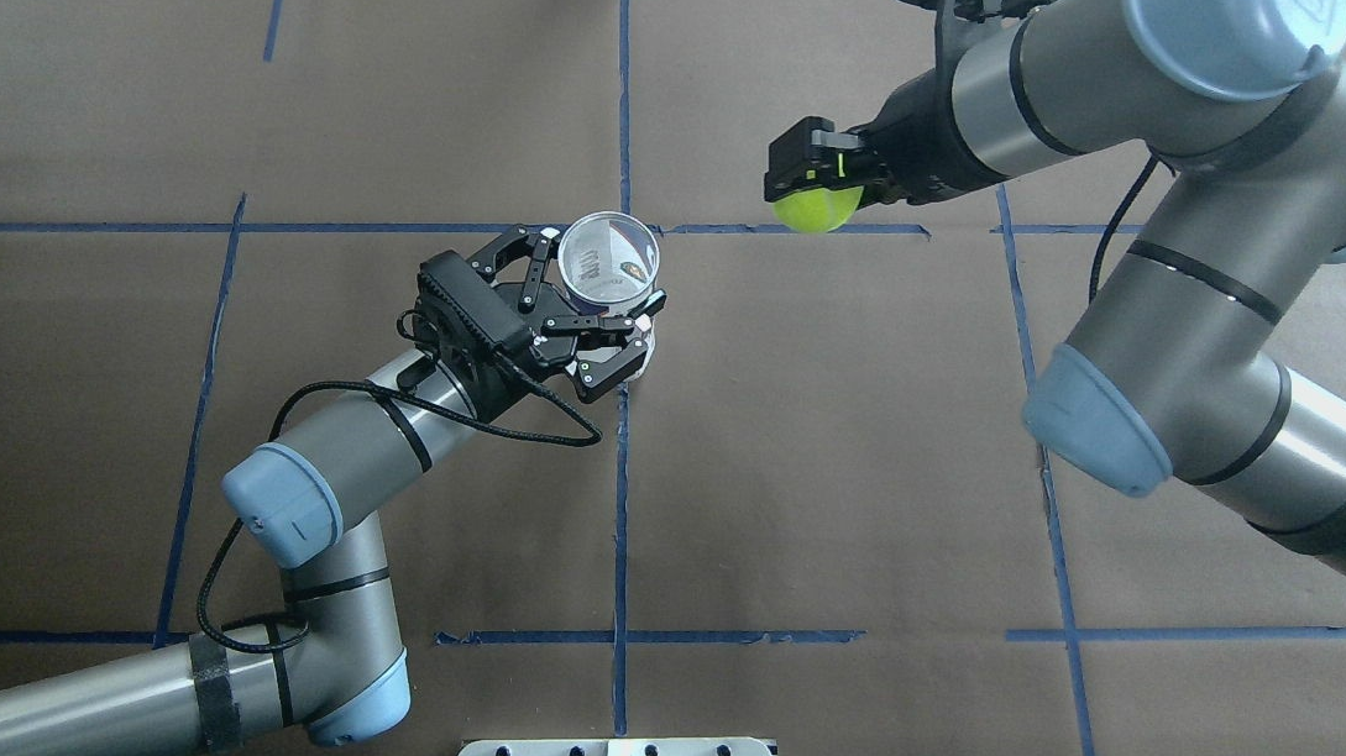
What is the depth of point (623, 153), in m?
0.93
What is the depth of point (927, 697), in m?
0.74
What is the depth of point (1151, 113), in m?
0.38
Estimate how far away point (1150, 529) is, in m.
0.79
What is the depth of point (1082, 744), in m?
0.73
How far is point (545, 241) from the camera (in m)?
0.66
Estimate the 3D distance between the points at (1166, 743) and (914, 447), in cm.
31.5
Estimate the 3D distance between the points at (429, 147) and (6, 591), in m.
0.56
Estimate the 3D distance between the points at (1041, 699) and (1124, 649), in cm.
9.1
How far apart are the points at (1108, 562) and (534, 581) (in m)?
0.52
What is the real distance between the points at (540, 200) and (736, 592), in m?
0.44
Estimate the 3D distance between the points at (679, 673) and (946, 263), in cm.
48.3
